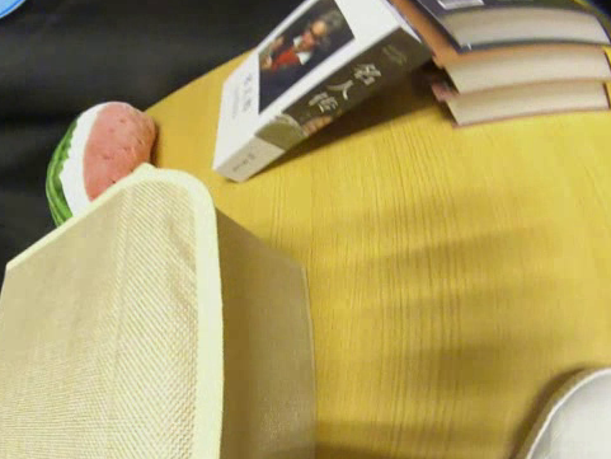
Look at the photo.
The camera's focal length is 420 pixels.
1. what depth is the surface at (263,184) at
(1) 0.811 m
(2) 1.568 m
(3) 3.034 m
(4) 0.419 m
4
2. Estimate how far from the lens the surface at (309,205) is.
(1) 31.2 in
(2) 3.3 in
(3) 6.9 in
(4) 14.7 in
4
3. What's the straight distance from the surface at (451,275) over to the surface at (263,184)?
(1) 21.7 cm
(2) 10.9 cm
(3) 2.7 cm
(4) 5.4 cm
1
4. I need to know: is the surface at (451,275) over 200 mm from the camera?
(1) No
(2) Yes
2
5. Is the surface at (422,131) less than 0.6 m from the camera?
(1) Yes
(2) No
1
